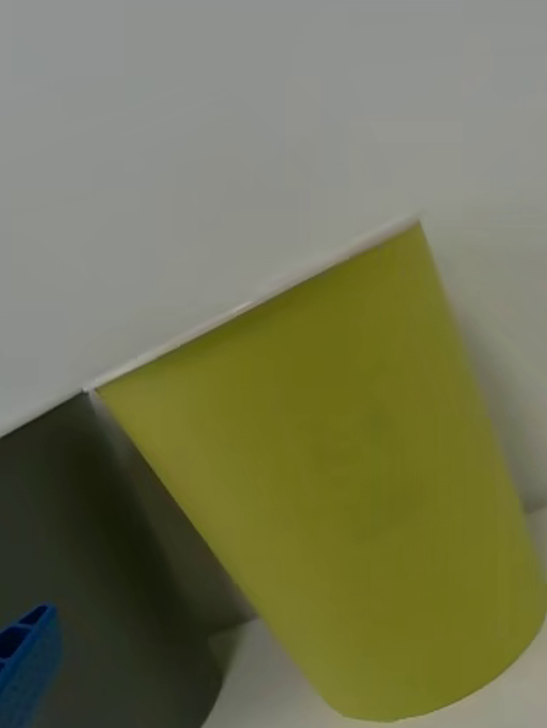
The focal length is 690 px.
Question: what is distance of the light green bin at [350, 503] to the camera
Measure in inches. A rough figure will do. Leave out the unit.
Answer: 13

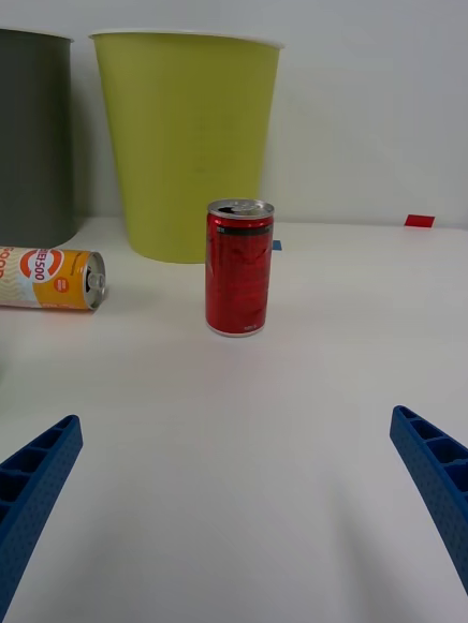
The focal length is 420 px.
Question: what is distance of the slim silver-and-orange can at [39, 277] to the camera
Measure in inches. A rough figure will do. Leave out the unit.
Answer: 14

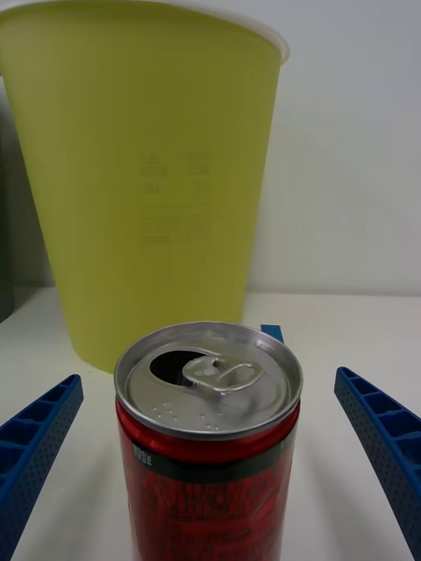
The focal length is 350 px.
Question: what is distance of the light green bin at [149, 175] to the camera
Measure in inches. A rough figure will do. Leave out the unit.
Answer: 8

